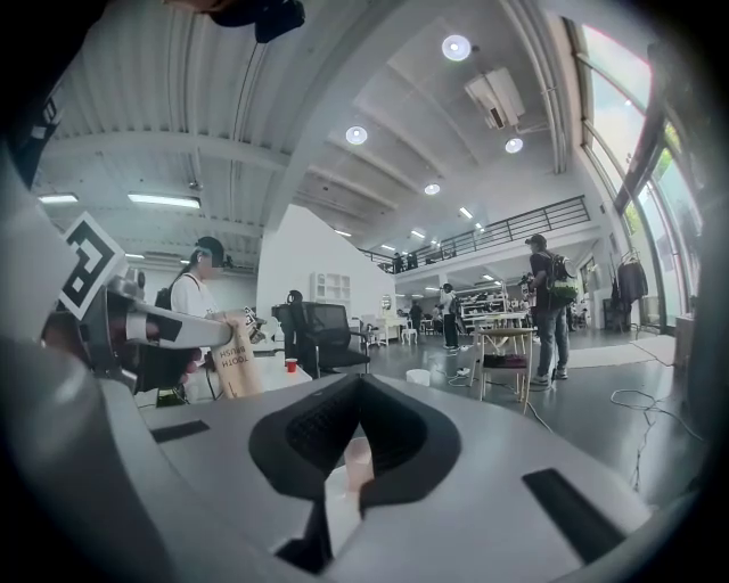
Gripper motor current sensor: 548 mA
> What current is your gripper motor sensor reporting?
The gripper motor current sensor reads 548 mA.
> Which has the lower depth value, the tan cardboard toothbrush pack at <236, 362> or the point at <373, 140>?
The tan cardboard toothbrush pack at <236, 362>
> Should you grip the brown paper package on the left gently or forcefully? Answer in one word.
Gently
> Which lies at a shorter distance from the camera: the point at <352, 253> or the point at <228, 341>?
The point at <228, 341>
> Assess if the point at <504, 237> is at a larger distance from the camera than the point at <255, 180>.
Yes
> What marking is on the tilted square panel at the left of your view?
A black and white fiducial-style pattern
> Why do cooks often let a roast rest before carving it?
Resting lets the juices settle back through the meat so that fewer run out when it is cut.
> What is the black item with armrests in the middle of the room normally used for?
It is a chair, normally used for sitting on.
